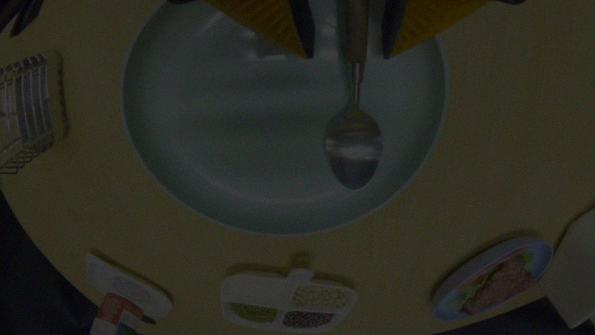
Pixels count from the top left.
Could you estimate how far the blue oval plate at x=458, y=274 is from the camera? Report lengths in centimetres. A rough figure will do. ~24 centimetres
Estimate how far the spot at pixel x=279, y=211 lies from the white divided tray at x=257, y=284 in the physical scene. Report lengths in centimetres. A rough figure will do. ~13 centimetres
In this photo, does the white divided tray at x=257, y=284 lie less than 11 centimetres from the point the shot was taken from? no
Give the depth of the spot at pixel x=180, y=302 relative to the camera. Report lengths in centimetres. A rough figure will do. ~33 centimetres
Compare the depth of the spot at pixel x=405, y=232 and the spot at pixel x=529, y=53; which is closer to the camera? the spot at pixel x=529, y=53
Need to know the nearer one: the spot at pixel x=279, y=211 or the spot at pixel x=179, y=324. the spot at pixel x=279, y=211
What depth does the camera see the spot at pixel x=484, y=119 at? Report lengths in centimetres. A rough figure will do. ~16 centimetres
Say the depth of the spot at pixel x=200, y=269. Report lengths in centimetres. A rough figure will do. ~27 centimetres
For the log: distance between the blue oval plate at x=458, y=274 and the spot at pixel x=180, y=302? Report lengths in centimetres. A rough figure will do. ~38 centimetres
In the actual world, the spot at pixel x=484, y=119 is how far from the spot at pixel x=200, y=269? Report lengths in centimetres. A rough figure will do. ~32 centimetres
